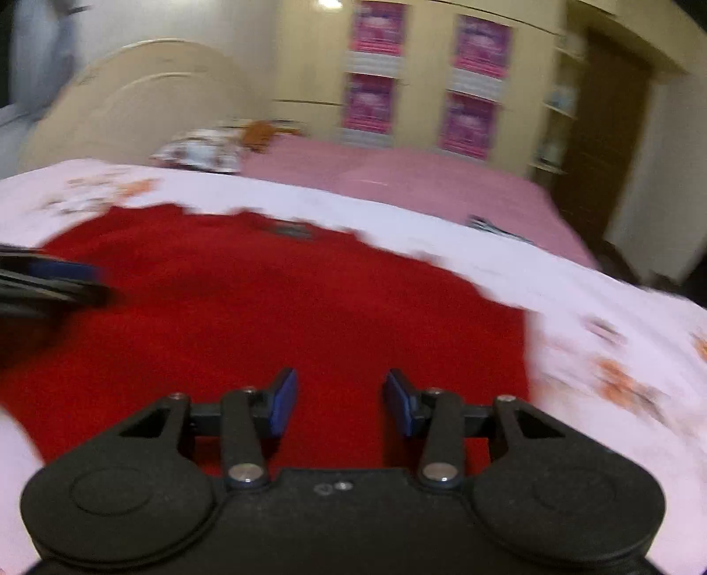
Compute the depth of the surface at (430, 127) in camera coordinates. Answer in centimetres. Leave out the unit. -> 209.1
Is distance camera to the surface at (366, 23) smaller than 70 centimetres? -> no
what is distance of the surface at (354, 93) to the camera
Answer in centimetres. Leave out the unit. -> 206.2
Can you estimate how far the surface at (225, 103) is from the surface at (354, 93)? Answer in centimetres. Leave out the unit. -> 95.6
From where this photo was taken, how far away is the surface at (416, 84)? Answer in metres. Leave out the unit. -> 1.911
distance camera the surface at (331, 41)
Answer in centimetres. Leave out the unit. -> 182.9
